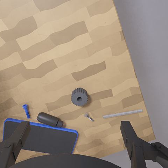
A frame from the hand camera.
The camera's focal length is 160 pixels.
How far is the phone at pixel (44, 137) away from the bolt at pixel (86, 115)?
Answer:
roughly 0.109 meters
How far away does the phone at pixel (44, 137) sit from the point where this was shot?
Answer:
roughly 0.351 meters
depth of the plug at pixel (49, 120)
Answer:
roughly 0.320 meters
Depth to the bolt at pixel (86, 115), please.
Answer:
roughly 0.330 meters
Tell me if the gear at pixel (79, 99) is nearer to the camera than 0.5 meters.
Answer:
yes
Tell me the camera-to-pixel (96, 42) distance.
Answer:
roughly 0.280 meters
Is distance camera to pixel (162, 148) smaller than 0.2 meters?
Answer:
yes
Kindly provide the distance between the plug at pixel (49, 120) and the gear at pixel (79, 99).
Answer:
roughly 0.074 meters
